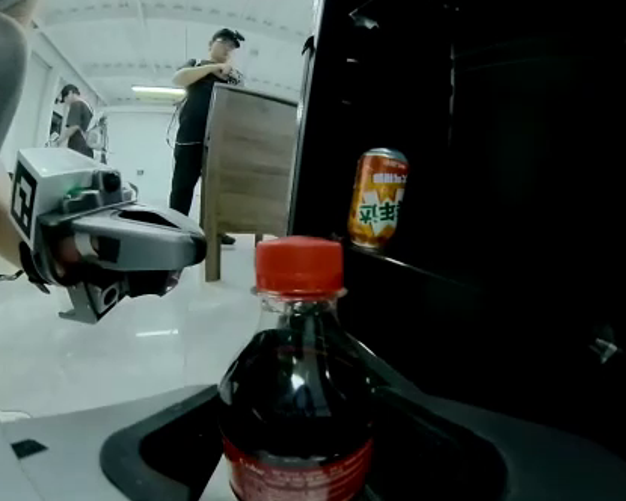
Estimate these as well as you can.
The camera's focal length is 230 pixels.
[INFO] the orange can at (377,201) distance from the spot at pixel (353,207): 1.3 inches.
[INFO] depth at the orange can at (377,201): 10.5 inches.
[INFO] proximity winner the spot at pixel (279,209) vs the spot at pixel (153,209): The spot at pixel (153,209).
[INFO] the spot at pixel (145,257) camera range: 5.2 inches.
